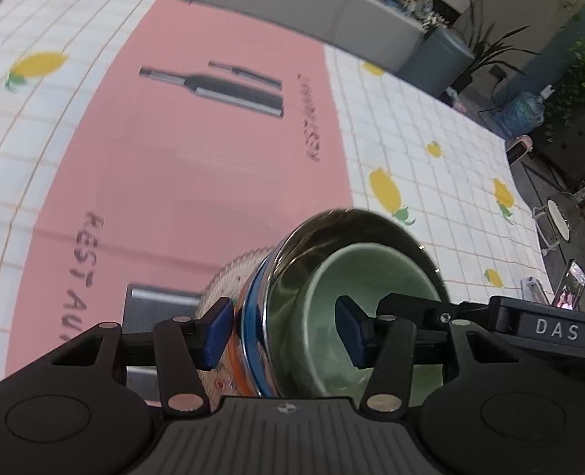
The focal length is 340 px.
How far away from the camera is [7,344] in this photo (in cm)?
16.1

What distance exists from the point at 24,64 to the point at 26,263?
248 millimetres

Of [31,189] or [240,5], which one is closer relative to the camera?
[31,189]

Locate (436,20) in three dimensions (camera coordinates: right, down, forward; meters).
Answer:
(0.800, -1.178, 1.450)

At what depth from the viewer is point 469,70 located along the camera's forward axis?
64.96 inches

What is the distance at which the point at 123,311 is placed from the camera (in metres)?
0.215

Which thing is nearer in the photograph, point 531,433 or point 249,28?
point 531,433

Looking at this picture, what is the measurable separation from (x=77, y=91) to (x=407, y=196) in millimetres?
414

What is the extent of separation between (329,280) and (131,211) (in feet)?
0.581

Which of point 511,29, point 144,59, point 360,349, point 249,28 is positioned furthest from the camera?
point 511,29

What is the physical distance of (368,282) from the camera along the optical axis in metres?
0.182

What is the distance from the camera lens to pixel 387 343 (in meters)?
0.089

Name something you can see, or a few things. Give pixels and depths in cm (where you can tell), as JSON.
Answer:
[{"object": "pink placemat", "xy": [194, 148], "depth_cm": 30.7}, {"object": "orange bowl", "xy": [236, 358], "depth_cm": 12.8}, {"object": "phone", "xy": [571, 291], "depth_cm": 36.3}, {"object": "steel bowl", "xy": [297, 284]}, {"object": "blue bowl", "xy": [255, 315], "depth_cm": 13.0}, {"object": "pale green bowl", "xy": [374, 279], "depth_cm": 18.3}]

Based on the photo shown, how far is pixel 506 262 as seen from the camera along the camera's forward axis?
480 mm

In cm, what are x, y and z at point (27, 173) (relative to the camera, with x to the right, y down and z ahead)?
(-22.4, -5.2, 21.7)

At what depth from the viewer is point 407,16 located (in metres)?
1.401

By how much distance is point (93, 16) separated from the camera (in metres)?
0.331

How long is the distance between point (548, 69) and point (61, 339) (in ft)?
9.741
